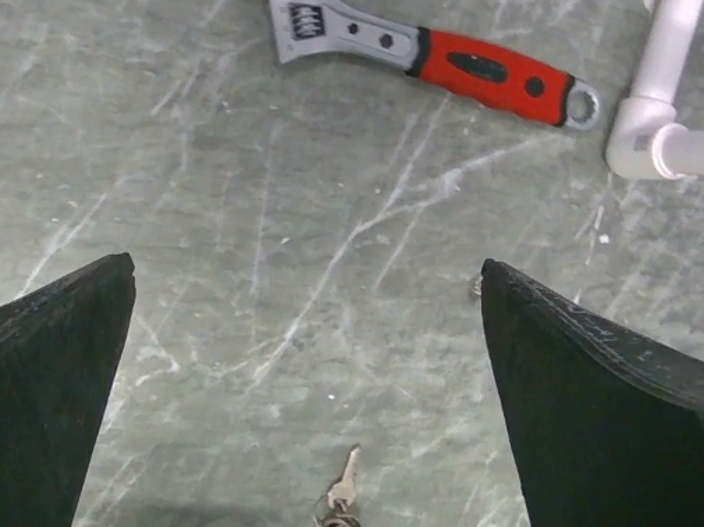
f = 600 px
(1) Splitting the photo into two halves along a vertical line through the gripper, is the adjustable wrench seen at column 395, row 41 found in the right or left part?
Solution: right
(2) Ranked by vertical place in the image, with rank 1 nearest the top edge, which of the adjustable wrench seen at column 395, row 41 or the small dull silver-grey metal key seen at column 340, row 502 has the lower-numbered rank?
Solution: the adjustable wrench
